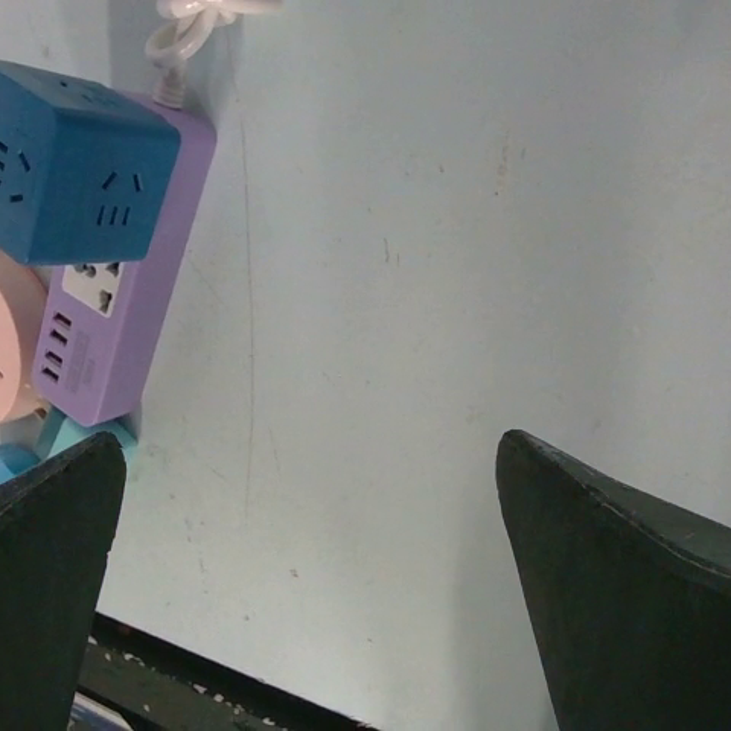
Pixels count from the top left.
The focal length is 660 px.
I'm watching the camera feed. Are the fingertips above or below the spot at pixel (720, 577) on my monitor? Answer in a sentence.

The fingertips appear above the spot at pixel (720, 577) in the image.

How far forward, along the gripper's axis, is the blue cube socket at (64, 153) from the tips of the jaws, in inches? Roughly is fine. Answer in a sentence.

Projected onto the approach axis, the distance from the fingertips to the blue cube socket at (64, 153) comes to 5 in.

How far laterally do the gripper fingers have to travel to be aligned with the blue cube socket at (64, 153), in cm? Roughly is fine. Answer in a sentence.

For the fingers to line up with the blue cube socket at (64, 153), the hand should shift 8 cm to the left.

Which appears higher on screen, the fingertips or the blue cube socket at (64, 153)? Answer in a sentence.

In the picture, the blue cube socket at (64, 153) appears higher than the fingertips.

